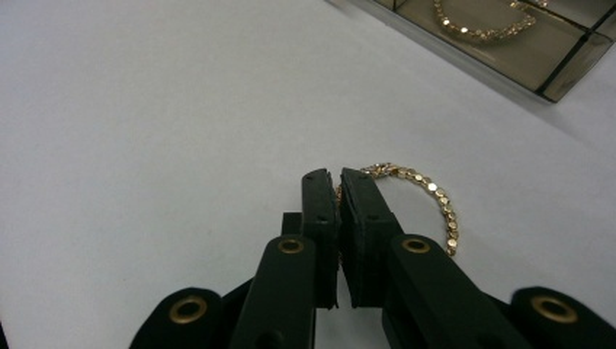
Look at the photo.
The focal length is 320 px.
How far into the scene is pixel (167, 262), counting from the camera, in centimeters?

~11.4 cm

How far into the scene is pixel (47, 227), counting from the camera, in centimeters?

~12.8 cm

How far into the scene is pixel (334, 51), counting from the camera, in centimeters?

~14.5 cm

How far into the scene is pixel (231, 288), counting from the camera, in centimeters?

~10.6 cm

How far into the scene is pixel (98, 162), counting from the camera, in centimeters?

~13.8 cm

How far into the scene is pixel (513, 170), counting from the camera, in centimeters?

~11.1 cm

